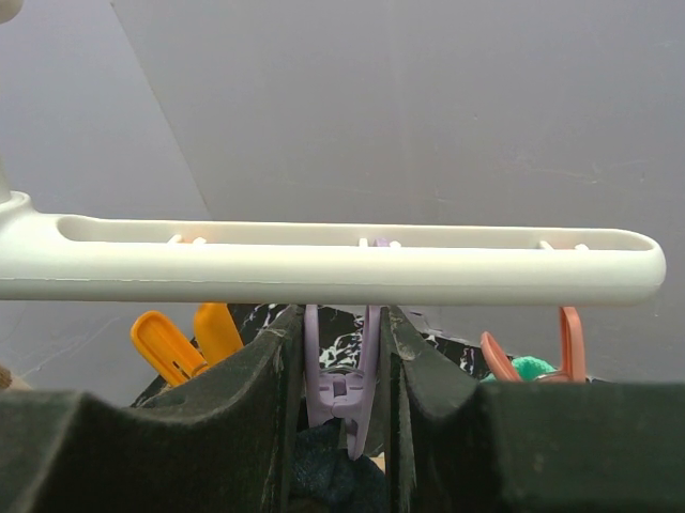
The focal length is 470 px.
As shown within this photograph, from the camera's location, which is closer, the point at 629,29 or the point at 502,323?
the point at 629,29

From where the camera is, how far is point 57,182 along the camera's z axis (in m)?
0.59

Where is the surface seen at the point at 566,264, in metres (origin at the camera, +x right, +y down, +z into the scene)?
(0.065, 0.002, 0.132)

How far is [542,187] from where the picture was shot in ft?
1.54

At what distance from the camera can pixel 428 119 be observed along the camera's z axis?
490 millimetres

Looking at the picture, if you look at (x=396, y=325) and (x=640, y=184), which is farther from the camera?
(x=640, y=184)

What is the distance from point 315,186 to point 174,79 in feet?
0.78

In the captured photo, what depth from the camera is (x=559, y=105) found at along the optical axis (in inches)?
16.28

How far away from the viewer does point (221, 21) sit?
544 millimetres

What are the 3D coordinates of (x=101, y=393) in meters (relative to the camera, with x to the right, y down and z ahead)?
(-0.358, 0.205, 0.702)

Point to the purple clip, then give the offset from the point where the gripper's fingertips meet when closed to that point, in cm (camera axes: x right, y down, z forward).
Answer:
(337, 398), offset (-0.1, 2.7, 0.2)

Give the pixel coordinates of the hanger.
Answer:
(286, 262)

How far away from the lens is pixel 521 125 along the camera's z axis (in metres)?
0.44

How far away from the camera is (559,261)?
132 millimetres

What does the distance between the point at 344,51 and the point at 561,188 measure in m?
0.27

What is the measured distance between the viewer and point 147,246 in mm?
139

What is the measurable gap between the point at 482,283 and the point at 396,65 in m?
0.40

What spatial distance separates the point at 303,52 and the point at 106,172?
0.32 m
